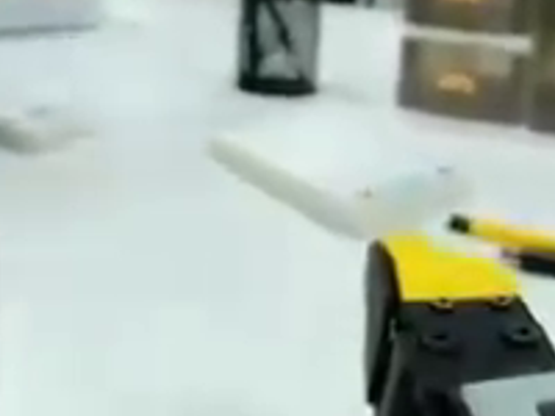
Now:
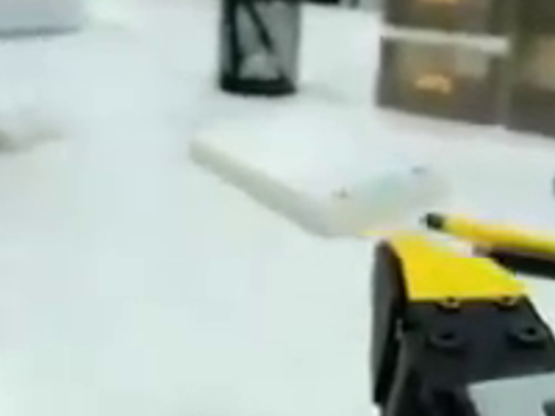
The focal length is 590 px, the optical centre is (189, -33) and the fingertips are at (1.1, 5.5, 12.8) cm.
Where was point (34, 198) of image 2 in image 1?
[50, 196]
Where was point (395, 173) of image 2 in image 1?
[419, 173]
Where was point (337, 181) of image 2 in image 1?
[360, 181]
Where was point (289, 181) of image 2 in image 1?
[312, 180]
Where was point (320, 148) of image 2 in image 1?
[342, 147]
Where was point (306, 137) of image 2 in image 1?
[328, 136]
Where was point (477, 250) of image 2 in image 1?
[505, 253]
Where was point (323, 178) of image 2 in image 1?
[346, 178]
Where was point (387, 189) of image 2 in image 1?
[411, 190]
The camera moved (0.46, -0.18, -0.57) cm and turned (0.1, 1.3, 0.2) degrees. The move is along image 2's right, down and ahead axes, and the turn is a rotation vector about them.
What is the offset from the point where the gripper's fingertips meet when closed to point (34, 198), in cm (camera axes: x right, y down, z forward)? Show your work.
Match in image 1: (50, 196)
Lens distortion: too large to triangulate
Depth by eye ≈ 29.3 cm
Right of the camera ≈ -8.3 cm
Down from the camera ≈ 12.5 cm
Offset = (right, down, depth) - fingertips = (-8.3, 12.5, 29.3) - (1.1, 5.5, 12.8) = (-9.4, 7.0, 16.5) cm
Would the fingertips close on that exact spot? no
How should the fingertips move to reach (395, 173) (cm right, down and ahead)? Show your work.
Match in image 1: (419, 173)
Lens distortion: too large to triangulate
Depth by eye ≈ 29.5 cm
Right of the camera ≈ 11.3 cm
Down from the camera ≈ 11.3 cm
Offset = (right, down, depth) - fingertips = (11.3, 11.3, 29.5) - (1.1, 5.5, 12.8) = (10.2, 5.8, 16.7) cm
Would the fingertips close on that exact spot? no
